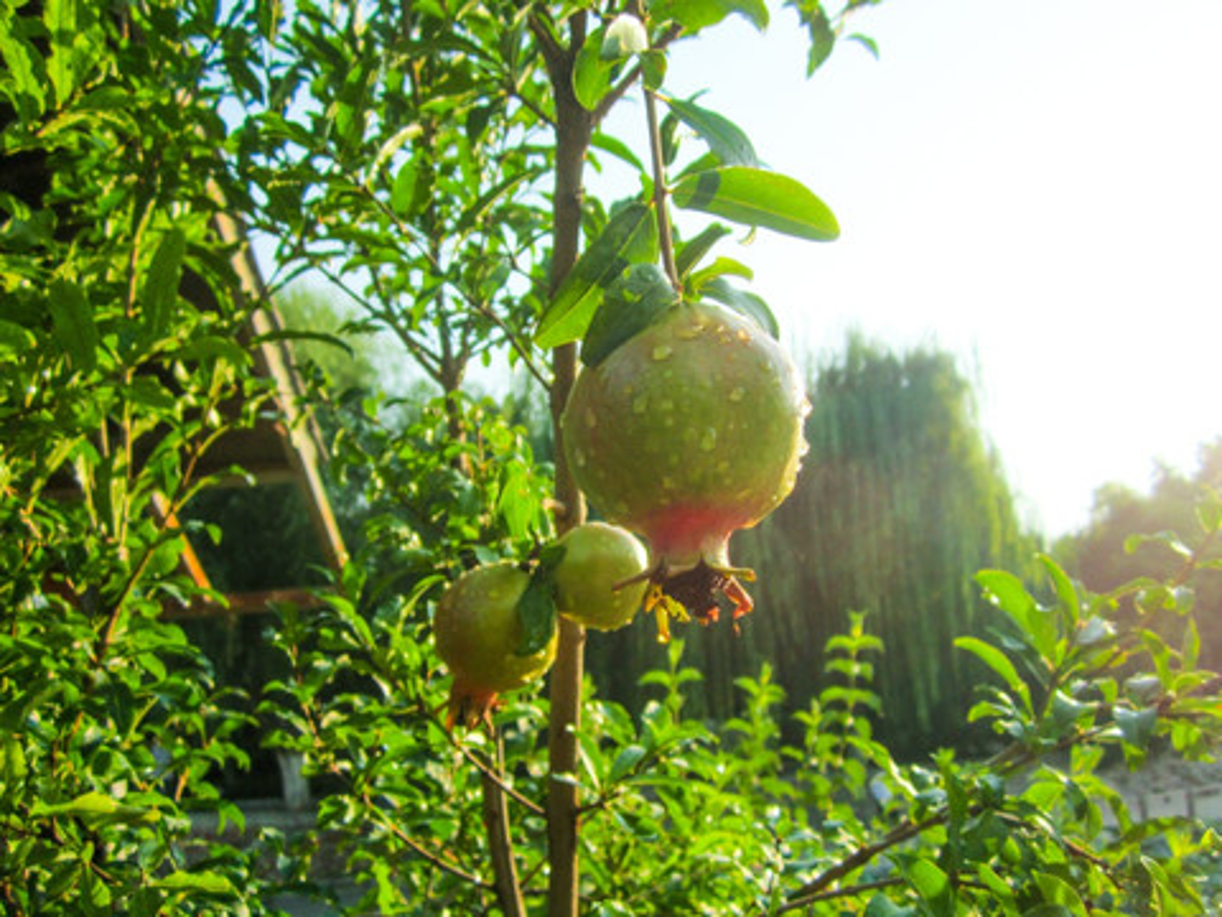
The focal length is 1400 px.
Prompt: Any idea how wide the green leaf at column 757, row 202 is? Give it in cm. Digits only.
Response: 1.6

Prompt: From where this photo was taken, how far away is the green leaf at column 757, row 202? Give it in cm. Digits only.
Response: 40.9

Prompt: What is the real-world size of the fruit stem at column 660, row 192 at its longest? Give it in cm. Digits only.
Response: 5.9

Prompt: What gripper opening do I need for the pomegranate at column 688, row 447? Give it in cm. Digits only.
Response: 6.4

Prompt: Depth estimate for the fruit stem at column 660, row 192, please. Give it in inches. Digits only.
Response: 15.8

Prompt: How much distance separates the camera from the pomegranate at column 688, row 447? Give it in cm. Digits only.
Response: 36.3

